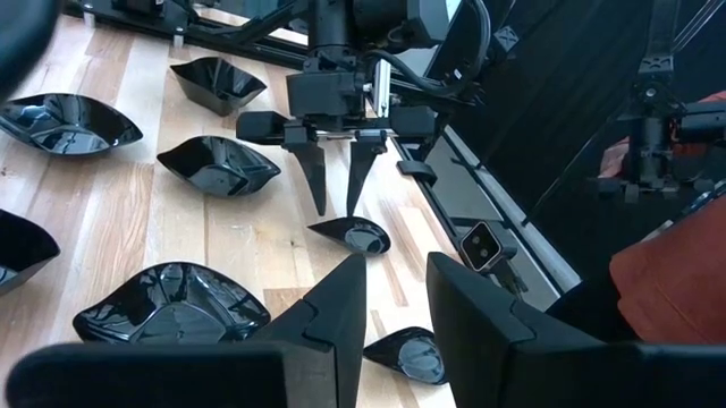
left or right from the fingertips to the glossy black teardrop-shaped mini plate at pixel x=64, y=124	Left
gripper approach offset of the glossy black teardrop plate at pixel x=225, y=169	0.246 metres
L/R of the glossy black teardrop plate at pixel x=225, y=169 w.r.t. gripper	Left
the glossy black teardrop-shaped mini plate at pixel x=64, y=124 approach depth from the jaw tips	0.237 metres
